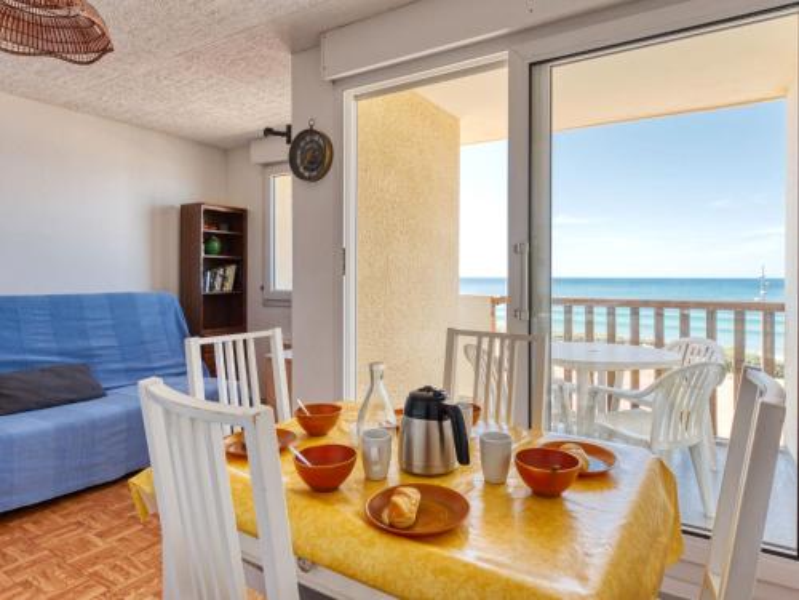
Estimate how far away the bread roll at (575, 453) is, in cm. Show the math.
Edge pixels: (562, 444), (586, 470)
Physical span ~ 8.4 cm
Span in the image = sqrt((586 - 562)**2 + (470 - 444)**2) = 35 px
Focal length ~ 500 px
Distance = focal length * physical span / span in the image = 500 * 8.4 / 35 = 120.0 cm
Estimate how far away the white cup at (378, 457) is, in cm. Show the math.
Edge pixels: (376, 427), (376, 481)
Physical span ~ 11.7 cm
Span in the image = 481 - 427 = 54 px
Distance = focal length * physical span / span in the image = 500 * 11.7 / 54 = 108.3 cm
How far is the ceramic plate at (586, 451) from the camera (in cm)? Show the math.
Edge pixels: (540, 446), (615, 455)
Physical span ~ 18.4 cm
Span in the image = sqrt((615 - 540)**2 + (455 - 446)**2) = 76 px
Distance = focal length * physical span / span in the image = 500 * 18.4 / 76 = 121.1 cm
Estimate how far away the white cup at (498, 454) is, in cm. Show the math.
Edge pixels: (496, 431), (496, 484)
Physical span ~ 11.5 cm
Span in the image = 484 - 431 = 53 px
Distance = focal length * physical span / span in the image = 500 * 11.5 / 53 = 108.5 cm
